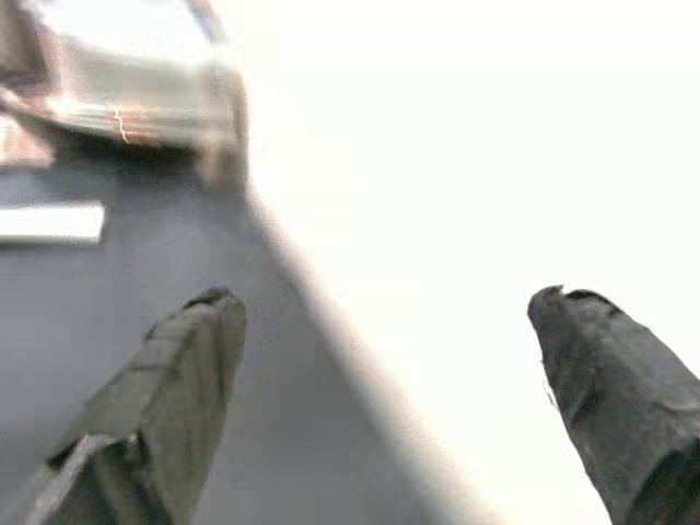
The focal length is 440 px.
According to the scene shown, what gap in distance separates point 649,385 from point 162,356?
0.243 ft

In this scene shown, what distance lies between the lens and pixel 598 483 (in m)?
0.08

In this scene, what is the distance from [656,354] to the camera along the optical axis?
0.07 meters

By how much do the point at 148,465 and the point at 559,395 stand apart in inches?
2.96

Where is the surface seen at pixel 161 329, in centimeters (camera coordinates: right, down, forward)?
(-3.3, 1.3, 7.7)

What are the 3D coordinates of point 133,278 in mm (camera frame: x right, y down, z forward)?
(-188, 20, 380)

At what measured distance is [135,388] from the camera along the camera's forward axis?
0.208ft

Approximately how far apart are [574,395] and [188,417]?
0.07 m

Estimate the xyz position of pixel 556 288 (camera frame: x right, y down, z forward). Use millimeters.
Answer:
(44, 7, 95)

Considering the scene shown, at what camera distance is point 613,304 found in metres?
0.09

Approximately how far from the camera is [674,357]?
0.230 ft

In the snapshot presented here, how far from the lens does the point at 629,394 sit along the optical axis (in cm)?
6.7

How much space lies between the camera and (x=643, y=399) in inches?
2.52

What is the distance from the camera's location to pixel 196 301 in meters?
0.09

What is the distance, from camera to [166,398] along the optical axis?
65 mm

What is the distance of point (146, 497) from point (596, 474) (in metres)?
0.07
